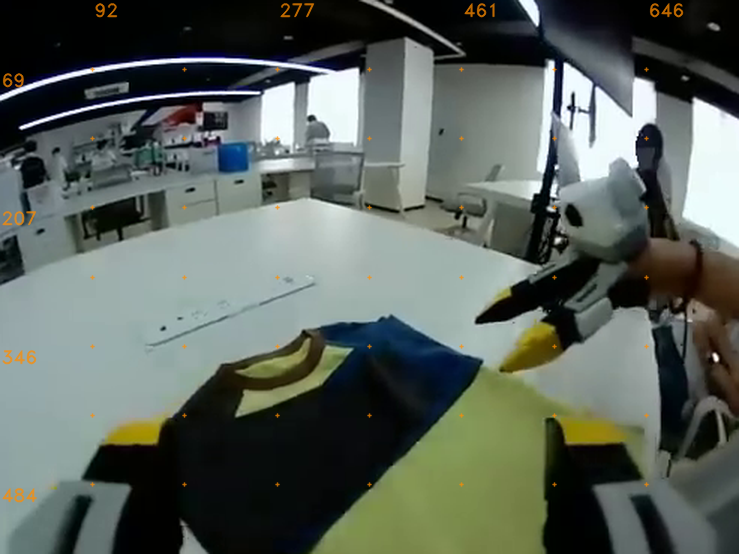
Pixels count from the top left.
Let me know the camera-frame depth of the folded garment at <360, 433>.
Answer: Looks like 10.1 inches.
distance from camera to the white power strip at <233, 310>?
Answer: That's 17.2 inches.
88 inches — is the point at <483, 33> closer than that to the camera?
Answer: No
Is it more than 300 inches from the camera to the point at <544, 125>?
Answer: No
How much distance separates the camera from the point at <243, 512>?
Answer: It's roughly 6.7 inches from the lens.
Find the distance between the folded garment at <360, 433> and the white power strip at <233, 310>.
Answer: Close to 11.0 inches.
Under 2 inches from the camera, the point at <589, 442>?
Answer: No
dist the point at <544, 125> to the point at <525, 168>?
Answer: Around 31.8 inches, point to point.
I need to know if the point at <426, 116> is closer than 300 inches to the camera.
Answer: Yes
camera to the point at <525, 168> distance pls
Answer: It's 170.8 inches away.
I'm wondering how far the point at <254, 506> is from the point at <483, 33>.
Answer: I get 206.1 inches.
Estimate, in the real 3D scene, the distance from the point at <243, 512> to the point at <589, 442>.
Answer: Straight line: 8.8 inches.
